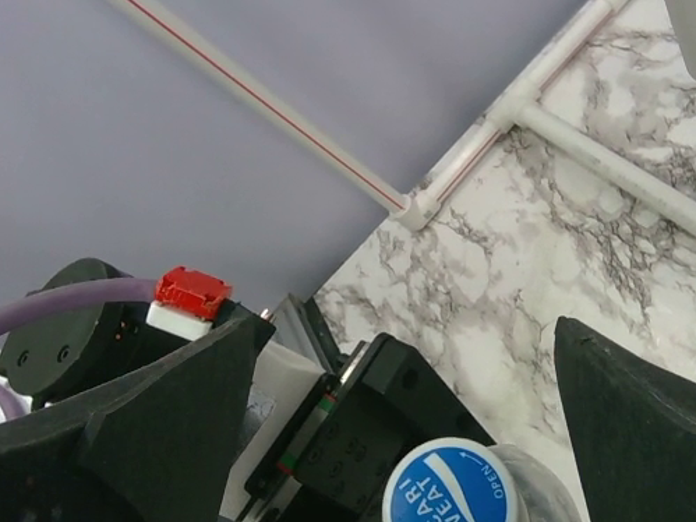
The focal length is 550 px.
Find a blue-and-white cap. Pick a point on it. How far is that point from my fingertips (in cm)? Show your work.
Where the fingertips would meet: pixel (401, 332), depth ≈ 14.9 cm
Blue-and-white cap: pixel (454, 511), depth ≈ 11.2 cm
Forward = object depth - fingertip depth = 11.2 - 14.9 = -3.7 cm
Right of the fingertips ≈ 1.2 cm
Down from the fingertips ≈ 3.2 cm
Straight-line distance = sqrt(forward^2 + right^2 + down^2) = sqrt((-3.7)^2 + 1.2^2 + 3.2^2) = 5.0 cm
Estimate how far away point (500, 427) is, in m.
0.526
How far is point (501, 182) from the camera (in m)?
0.664
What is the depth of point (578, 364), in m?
0.125
